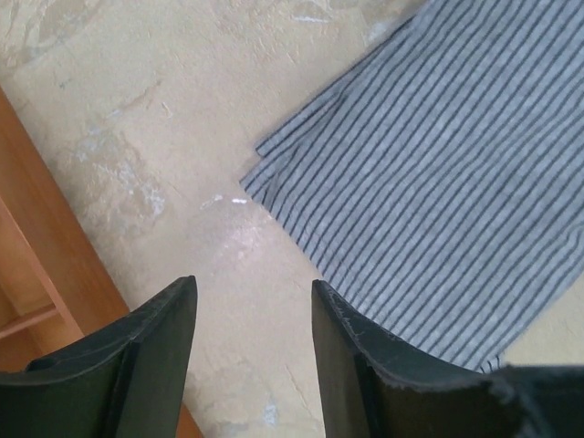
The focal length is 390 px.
| nearer item, pixel x=169, y=342 vs pixel x=148, y=157 | Pixel x=169, y=342. |
| estimated depth of pixel x=531, y=130 | 22.1 centimeters. |
| sensor-to-pixel x=308, y=147 distance | 23.7 centimeters. |
| pixel x=447, y=215 distance from viewpoint | 23.5 centimeters. |
| depth to pixel x=563, y=172 | 22.3 centimeters. |
| viewer distance to pixel x=255, y=67 | 23.1 centimeters. |
| dist pixel x=447, y=215 to pixel x=563, y=172 | 6.5 centimeters. |
